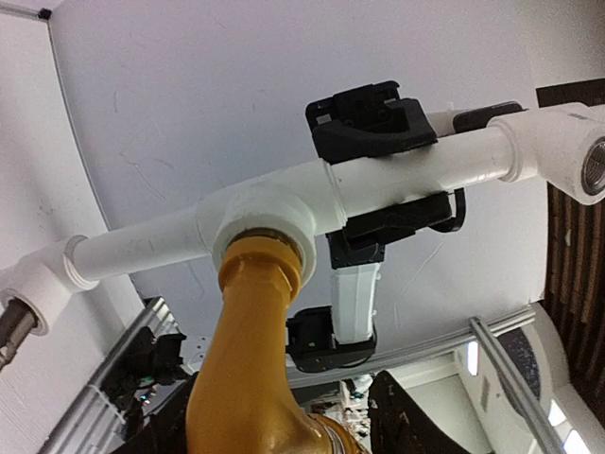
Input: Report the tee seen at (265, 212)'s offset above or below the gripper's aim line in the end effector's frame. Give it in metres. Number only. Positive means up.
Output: 0.041
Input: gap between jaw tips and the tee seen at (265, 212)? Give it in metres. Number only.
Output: 0.060
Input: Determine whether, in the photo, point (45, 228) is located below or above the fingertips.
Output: above
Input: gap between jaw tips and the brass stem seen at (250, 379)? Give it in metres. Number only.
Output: 0.036
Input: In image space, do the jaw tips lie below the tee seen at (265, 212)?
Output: yes
